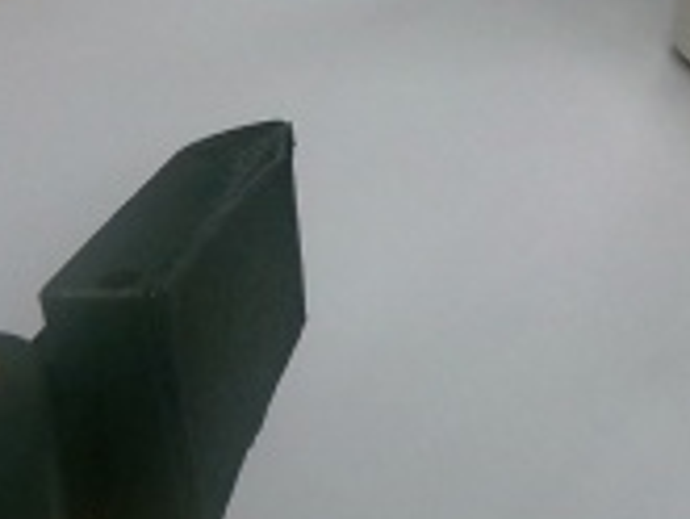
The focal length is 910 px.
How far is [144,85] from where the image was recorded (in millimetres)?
340

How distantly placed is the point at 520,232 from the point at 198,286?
0.736 ft

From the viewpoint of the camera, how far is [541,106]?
0.334 meters

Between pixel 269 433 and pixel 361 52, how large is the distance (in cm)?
16.7

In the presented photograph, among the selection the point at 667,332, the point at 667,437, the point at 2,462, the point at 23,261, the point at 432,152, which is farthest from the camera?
the point at 432,152

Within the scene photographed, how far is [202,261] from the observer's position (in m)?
0.081

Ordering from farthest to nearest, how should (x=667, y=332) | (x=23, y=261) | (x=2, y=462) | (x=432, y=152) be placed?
(x=432, y=152) > (x=23, y=261) > (x=667, y=332) > (x=2, y=462)

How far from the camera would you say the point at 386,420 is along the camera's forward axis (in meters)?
0.249

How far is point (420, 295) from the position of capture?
0.910 feet

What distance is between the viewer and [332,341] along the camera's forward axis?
267mm

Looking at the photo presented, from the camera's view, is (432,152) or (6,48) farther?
(6,48)

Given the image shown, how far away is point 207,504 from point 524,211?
231 mm

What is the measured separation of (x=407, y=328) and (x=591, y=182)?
9.0cm

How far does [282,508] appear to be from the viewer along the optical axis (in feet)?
0.769

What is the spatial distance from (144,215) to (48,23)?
0.304 metres

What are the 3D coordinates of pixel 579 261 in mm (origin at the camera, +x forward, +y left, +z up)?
(284, -75, -1)

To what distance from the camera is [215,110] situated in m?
0.331

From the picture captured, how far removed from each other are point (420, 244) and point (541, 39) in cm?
12.4

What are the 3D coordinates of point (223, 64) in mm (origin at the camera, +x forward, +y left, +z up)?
(349, 43, 72)

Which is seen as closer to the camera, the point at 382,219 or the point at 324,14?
the point at 382,219

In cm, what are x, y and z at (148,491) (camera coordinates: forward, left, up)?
(8.1, 1.6, -1.9)

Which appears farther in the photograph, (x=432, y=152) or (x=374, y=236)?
(x=432, y=152)

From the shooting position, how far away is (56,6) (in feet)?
1.220
